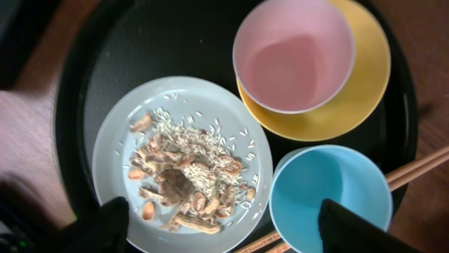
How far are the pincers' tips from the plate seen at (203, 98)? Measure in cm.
15.4 centimeters
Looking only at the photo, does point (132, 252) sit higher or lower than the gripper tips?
Lower
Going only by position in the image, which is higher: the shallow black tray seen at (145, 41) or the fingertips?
The shallow black tray seen at (145, 41)
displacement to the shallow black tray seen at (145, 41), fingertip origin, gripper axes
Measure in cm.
Left: 8.7 centimeters, up: 5.2 centimeters and forward: 19.6 centimeters
